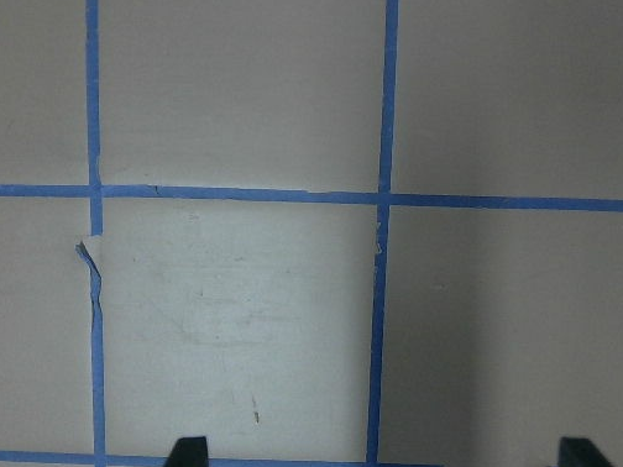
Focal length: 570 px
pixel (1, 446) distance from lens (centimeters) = 51.9
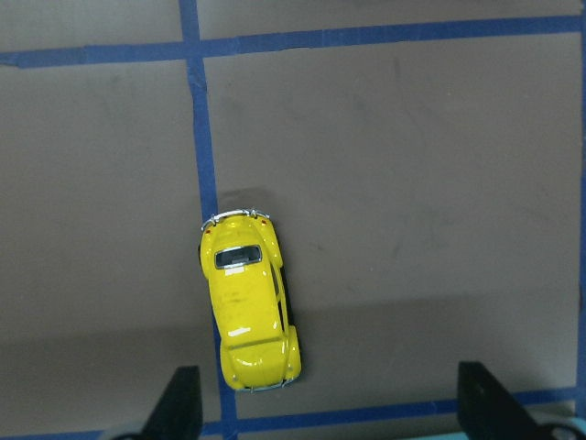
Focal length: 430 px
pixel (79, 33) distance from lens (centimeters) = 24.7
